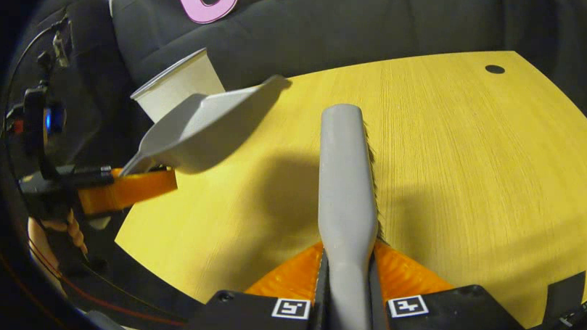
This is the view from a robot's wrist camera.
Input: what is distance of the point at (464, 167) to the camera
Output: 26.5 cm
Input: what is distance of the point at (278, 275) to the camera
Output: 10.4 cm
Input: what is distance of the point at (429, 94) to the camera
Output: 41.2 cm
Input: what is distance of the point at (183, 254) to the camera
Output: 35.6 cm
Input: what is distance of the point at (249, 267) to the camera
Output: 29.1 cm
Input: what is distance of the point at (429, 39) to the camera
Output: 50.8 cm
